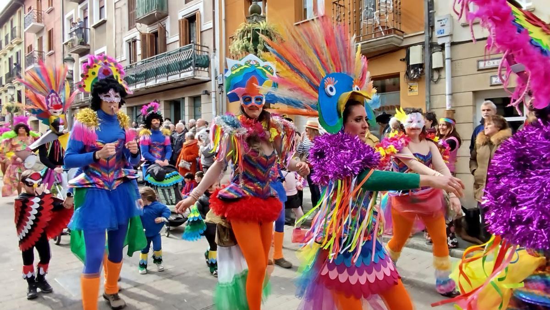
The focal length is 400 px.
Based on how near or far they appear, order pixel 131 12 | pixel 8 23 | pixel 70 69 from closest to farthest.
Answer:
pixel 70 69 → pixel 131 12 → pixel 8 23

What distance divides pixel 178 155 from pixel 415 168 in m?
8.44

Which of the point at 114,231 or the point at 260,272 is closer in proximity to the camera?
the point at 260,272

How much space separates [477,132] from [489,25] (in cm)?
476

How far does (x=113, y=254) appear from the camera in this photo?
3.55 m

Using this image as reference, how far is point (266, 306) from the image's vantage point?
11.8 feet

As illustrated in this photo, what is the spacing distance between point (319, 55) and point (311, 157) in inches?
23.5

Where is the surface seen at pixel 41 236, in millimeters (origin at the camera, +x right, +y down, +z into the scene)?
(-2394, 832, 4055)

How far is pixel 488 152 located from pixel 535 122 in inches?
150

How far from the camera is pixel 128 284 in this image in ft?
13.8

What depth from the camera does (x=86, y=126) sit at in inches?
127

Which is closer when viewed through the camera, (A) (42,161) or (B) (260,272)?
(B) (260,272)

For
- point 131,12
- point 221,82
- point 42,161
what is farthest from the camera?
point 131,12

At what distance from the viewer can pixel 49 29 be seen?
2797 cm

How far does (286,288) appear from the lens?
404cm

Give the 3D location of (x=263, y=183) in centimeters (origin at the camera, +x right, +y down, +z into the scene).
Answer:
(-9, 21, 298)

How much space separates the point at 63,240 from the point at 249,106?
15.5ft

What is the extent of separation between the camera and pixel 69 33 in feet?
81.1

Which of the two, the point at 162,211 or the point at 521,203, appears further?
the point at 162,211

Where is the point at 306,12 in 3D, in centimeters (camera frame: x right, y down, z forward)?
(99, -449, 1245)

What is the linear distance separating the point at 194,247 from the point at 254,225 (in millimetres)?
3053

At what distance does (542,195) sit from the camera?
4.71 ft

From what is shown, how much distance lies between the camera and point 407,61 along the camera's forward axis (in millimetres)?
9367
